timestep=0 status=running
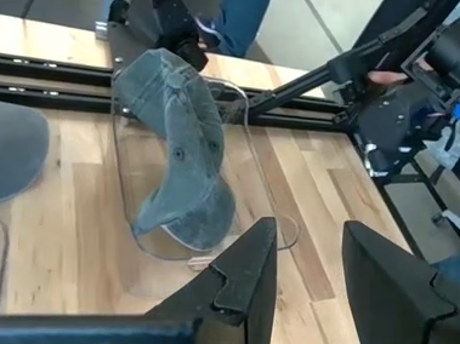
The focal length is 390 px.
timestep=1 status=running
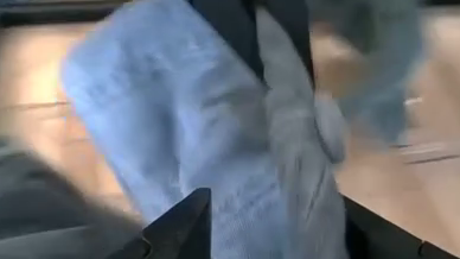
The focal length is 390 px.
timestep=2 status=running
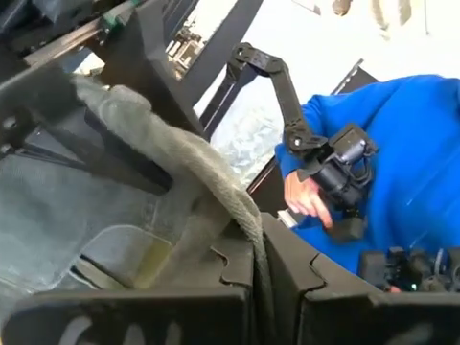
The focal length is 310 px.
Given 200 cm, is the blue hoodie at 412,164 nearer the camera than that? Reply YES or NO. YES.
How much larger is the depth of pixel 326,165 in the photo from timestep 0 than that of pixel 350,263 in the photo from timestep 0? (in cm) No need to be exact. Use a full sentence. With pixel 350,263 in the photo from timestep 0 set to zero depth, pixel 326,165 in the photo from timestep 0 sits at 58 cm.
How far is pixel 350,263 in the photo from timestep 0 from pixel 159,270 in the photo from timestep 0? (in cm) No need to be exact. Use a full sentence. distance from pixel 350,263 in the photo from timestep 0 to pixel 159,270 in the photo from timestep 0 is roughly 38 cm
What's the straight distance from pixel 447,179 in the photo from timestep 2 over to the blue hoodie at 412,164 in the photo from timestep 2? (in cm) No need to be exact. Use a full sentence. A string stretched from pixel 447,179 in the photo from timestep 2 to the blue hoodie at 412,164 in the photo from timestep 2 would measure 7 cm.
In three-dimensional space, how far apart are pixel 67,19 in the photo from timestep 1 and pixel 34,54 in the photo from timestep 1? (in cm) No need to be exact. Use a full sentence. Pixel 34,54 in the photo from timestep 1 lies at a distance from pixel 67,19 in the photo from timestep 1 of about 6 cm.
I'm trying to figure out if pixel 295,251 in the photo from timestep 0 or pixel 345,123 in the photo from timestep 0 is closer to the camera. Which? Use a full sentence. Comparing pixel 295,251 in the photo from timestep 0 with pixel 345,123 in the photo from timestep 0, the nearer to the camera is pixel 295,251 in the photo from timestep 0.
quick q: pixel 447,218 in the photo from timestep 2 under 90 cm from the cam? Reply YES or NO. YES.
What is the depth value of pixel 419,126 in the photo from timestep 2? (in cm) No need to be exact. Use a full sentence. The camera is separated from pixel 419,126 in the photo from timestep 2 by 70 cm.
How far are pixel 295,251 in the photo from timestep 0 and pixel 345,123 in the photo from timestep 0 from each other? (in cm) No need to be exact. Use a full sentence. The straight-line distance between pixel 295,251 in the photo from timestep 0 and pixel 345,123 in the photo from timestep 0 is 32 cm.
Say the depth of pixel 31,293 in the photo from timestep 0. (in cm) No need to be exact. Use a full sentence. The estimated depth of pixel 31,293 in the photo from timestep 0 from the camera is 39 cm.
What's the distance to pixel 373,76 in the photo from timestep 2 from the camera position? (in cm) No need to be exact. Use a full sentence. Relative to the camera, pixel 373,76 in the photo from timestep 2 sits at a depth of 218 cm.
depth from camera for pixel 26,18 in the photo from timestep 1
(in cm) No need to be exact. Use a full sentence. Along the camera's viewing axis, pixel 26,18 in the photo from timestep 1 is 45 cm out.
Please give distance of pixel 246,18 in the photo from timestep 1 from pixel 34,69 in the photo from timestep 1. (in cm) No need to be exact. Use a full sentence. As the crow flies, pixel 246,18 in the photo from timestep 1 to pixel 34,69 in the photo from timestep 1 is 37 cm.
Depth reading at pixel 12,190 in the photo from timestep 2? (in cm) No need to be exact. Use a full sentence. The estimated depth of pixel 12,190 in the photo from timestep 2 from the camera is 15 cm.
